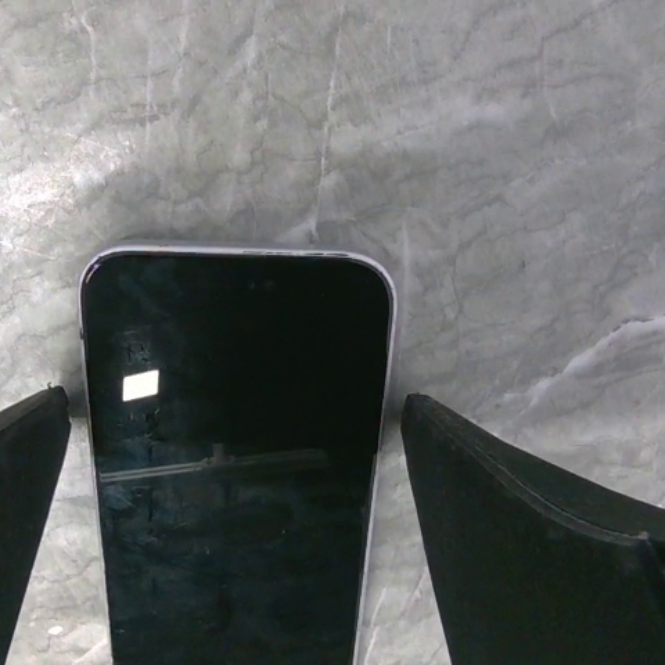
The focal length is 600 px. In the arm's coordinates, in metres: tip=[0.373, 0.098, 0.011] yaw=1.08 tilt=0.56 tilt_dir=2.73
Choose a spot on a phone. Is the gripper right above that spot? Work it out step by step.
Phone: at (237, 335)
Spot straight below the gripper: (231, 405)
Offset right in the picture ≈ 0.002 m
Offset up in the picture ≈ 0.020 m
Picture right, in the arm's axes = (cos(yaw), sin(yaw)) = (cos(1.08), sin(1.08)) = (0.471, 0.882)
Picture up, in the arm's axes = (-sin(yaw), cos(yaw)) = (-0.882, 0.471)
Move = offset right × picture right + offset up × picture up = 0.002 × (0.471, 0.882) + 0.020 × (-0.882, 0.471) = (-0.017, 0.011) m
New position = tip + move = (0.373, 0.098) + (-0.017, 0.011) = (0.356, 0.109) m
Distance to move = √((-0.017)² + 0.011²) = 0.02025 m
Lined up (within 0.02 m)? 0.02025 ≥ 0.02, so no
